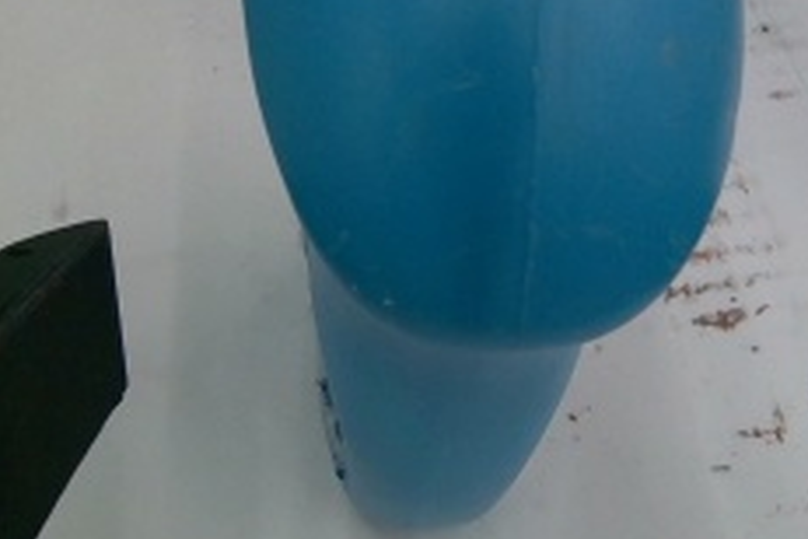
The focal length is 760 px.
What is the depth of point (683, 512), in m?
0.200
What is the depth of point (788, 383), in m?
0.218
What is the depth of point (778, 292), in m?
0.233
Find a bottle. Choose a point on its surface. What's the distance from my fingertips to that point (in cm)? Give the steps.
Where the fingertips would meet: pixel (456, 263), depth ≈ 11.2 cm
Bottle: pixel (487, 68), depth ≈ 6.3 cm
Ahead = object depth - fingertip depth = 6.3 - 11.2 = -4.9 cm
Right of the fingertips ≈ -0.1 cm
Down from the fingertips ≈ -2.0 cm
Distance = sqrt(ahead^2 + right^2 + down^2) = sqrt((-4.9)^2 + (-0.1)^2 + (-2.0)^2) = 5.3 cm
